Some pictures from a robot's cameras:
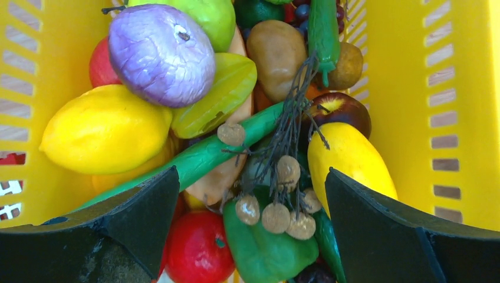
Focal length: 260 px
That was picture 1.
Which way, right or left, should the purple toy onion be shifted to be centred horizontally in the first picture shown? right
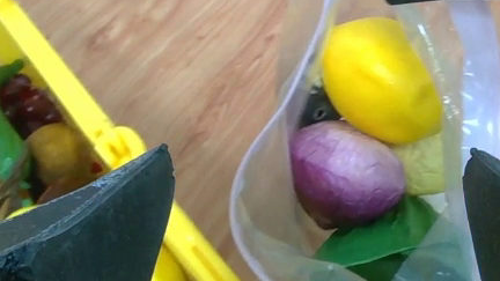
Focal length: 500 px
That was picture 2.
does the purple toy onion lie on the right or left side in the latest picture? right
